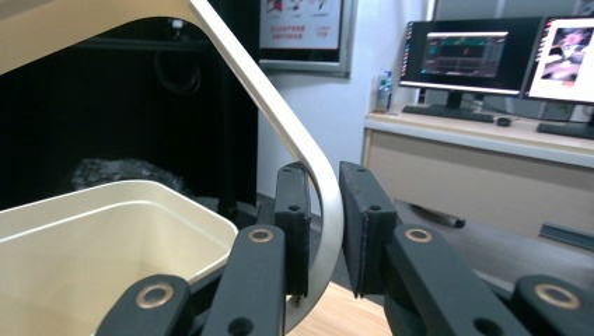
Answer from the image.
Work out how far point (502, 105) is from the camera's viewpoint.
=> 182.0 cm
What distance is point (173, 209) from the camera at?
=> 28.2 cm
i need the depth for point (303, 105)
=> 171.5 cm
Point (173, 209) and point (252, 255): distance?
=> 24.3 cm
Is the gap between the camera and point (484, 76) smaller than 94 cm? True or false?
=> false
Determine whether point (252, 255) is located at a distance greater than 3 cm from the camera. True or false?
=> true
